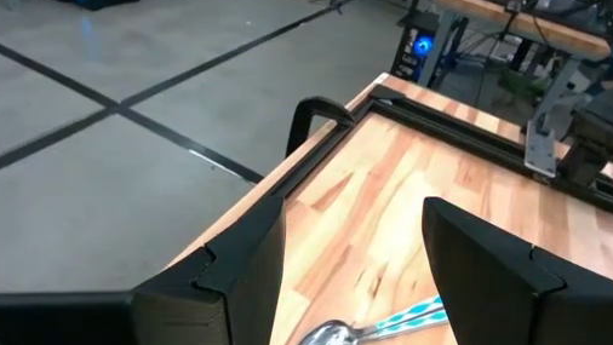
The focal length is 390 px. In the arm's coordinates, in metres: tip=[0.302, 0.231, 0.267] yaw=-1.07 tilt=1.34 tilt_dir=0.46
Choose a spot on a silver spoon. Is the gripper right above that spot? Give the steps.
Silver spoon: pixel (330, 343)
Spot straight below the gripper: below the picture
Offset right in the picture ≈ 0.047 m
Offset up in the picture ≈ 0.113 m
Picture right, in the arm's axes = (cos(yaw), sin(yaw)) = (cos(-1.07), sin(-1.07)) = (0.480, -0.877)
Picture up, in the arm's axes = (-sin(yaw), cos(yaw)) = (0.877, 0.480)
Move = offset right × picture right + offset up × picture up = 0.047 × (0.480, -0.877) + 0.113 × (0.877, 0.480) = (0.122, 0.013) m
New position = tip + move = (0.302, 0.231) + (0.122, 0.013) = (0.424, 0.244) m
Distance to move = √(0.122² + 0.013²) = 0.123 m
Lined up (within 0.02 m)? 0.123 ≥ 0.02, so no
